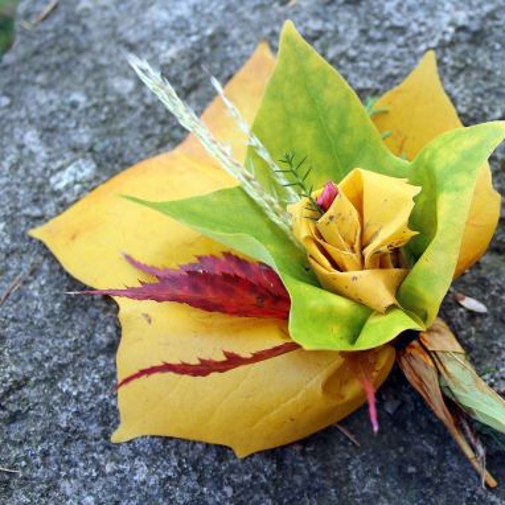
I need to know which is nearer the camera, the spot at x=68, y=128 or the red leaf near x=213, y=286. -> the red leaf near x=213, y=286
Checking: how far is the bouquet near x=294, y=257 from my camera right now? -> Depth: 50.4 cm.
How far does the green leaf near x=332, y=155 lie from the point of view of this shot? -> Close to 51.9 cm.
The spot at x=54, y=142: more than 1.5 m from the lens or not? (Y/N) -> N
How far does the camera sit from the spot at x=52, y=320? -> 57.9 cm or so.
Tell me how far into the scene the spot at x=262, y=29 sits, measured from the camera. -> The spot at x=262, y=29 sits about 68.6 cm away.
